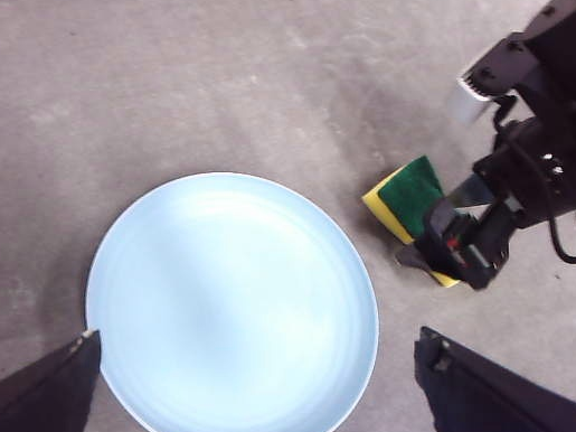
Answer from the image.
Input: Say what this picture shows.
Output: A robot arm's gripper is at a green and yellow sponge beside a pale plate on a grayish-brown surface.
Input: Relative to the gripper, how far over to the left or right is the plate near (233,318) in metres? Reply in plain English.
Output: Just about 0.018 m left.
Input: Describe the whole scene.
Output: A pale, light-blue or white plate sits empty on a grayish-brown surface. To its right, a black robot arm reaches in with its gripper at a green and yellow sponge. Two dark gripper fingers also poke into view at the lower left and lower right edges.
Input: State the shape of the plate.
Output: The plate is round.
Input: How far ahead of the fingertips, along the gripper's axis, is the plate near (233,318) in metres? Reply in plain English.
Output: 0.204 m in the pointing direction.
